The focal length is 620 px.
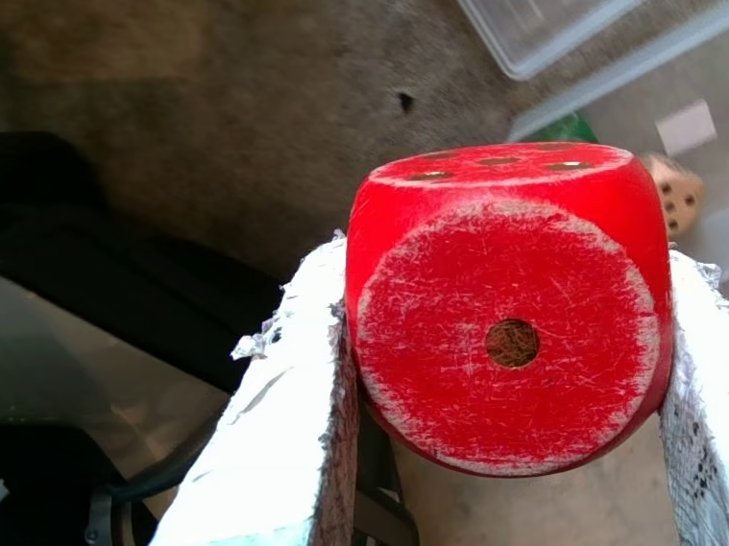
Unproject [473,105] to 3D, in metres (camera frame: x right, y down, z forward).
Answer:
(0.086, -0.130, 0.481)

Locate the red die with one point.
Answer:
(509, 309)

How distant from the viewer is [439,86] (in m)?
0.478

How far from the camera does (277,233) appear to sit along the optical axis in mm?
556

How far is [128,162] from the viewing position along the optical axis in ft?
1.788

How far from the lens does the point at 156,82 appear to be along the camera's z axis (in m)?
0.510

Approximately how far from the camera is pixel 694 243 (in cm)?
47.9

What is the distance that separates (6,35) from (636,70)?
471 mm

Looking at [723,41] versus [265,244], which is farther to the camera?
[265,244]

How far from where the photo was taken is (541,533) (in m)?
0.701

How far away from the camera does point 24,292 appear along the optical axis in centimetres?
30.2

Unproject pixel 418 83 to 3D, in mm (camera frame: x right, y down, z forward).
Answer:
(43, -145, 480)

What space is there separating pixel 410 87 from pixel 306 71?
0.261ft

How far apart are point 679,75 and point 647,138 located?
51 millimetres

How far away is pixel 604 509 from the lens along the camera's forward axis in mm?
672

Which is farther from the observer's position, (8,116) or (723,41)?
(8,116)

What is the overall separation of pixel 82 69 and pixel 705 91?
47.8 cm

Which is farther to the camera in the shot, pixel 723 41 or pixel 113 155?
pixel 113 155
